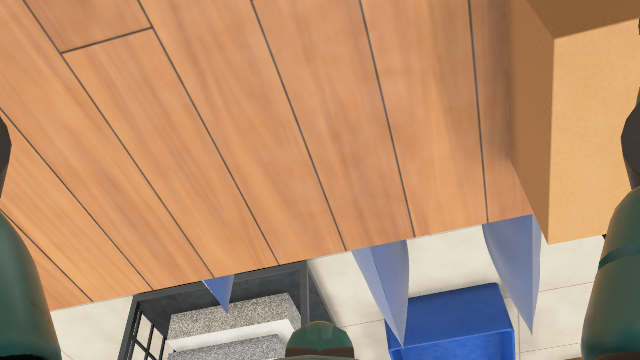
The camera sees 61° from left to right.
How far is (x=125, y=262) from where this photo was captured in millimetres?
927

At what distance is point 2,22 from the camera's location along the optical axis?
2.037ft

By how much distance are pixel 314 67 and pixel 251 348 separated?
2012mm

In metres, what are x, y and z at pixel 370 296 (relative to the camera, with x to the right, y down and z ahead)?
(0.249, 0.575, 2.681)

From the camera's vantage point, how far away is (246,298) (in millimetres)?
2549

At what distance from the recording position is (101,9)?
2.016 ft

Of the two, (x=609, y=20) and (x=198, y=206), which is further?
(x=198, y=206)

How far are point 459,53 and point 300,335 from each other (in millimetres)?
567

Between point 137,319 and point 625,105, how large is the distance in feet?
7.974

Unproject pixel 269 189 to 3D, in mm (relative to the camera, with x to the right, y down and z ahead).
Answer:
(-76, 14, 820)

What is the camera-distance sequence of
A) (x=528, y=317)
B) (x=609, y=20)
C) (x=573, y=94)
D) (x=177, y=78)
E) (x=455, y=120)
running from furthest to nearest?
(x=528, y=317) > (x=455, y=120) > (x=177, y=78) > (x=573, y=94) > (x=609, y=20)

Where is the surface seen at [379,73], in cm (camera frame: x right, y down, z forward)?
(7.5, -13.5, 68.7)

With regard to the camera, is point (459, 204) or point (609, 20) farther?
point (459, 204)

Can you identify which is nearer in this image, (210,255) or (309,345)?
(309,345)

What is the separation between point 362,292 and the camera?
265.5 cm

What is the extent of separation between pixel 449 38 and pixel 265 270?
1931mm

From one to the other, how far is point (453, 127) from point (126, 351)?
6.790 ft

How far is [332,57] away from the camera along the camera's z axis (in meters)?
0.668

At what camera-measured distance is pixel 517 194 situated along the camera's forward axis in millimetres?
849

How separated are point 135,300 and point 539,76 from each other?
235.6cm

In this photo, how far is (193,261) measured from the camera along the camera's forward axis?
932 millimetres

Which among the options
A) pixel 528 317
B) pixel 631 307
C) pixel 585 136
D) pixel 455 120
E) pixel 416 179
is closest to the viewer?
pixel 631 307

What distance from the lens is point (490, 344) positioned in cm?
302.1
